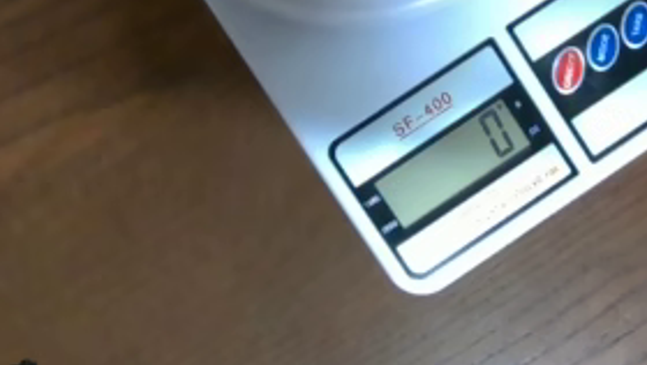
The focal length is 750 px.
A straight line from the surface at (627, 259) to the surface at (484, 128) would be 7.3 centimeters long.
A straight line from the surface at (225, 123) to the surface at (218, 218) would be 3.4 centimeters long.
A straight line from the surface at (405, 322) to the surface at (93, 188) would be 12.2 centimeters long.
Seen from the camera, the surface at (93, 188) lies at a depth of 28.1 centimeters.
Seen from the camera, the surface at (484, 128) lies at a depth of 25.0 centimeters.
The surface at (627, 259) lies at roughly 26.1 centimeters from the camera.
